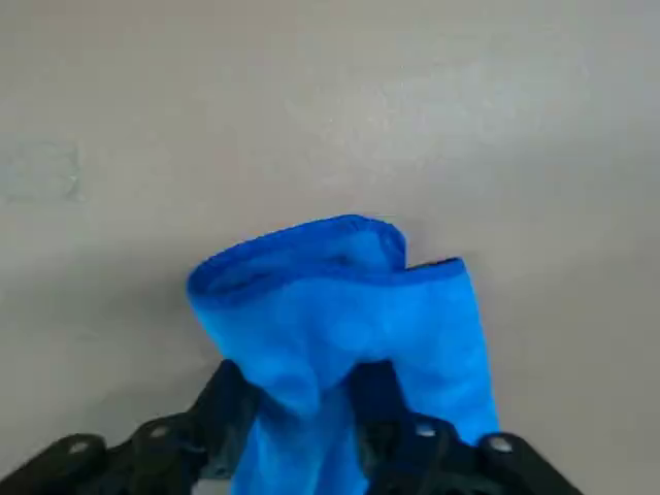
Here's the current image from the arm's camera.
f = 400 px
Compute the depth of the blue cloth at 345,330 in camera coordinates. In millimeters, please. Answer: 132 mm
What distance separates the spot at pixel 415,245 from the camera? In millimeters, please. Answer: 169 mm
Depth of the spot at pixel 253,36 from the viewer? In millimeters, please. Answer: 155 mm
From the camera's point of view, is the spot at pixel 213,455 or the spot at pixel 371,20 farther away? Answer: the spot at pixel 371,20
What is the distance between the camera and the spot at pixel 169,277? In millimeters, please. Answer: 162 mm
